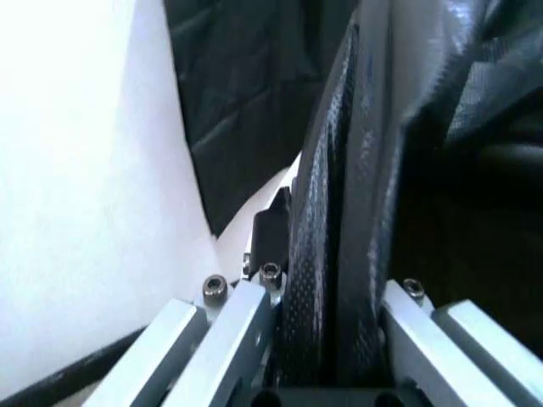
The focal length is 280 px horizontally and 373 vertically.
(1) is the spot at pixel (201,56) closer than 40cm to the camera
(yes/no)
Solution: yes
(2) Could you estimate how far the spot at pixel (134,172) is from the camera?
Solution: 36.9cm
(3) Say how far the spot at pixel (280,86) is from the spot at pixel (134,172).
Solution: 21.5cm
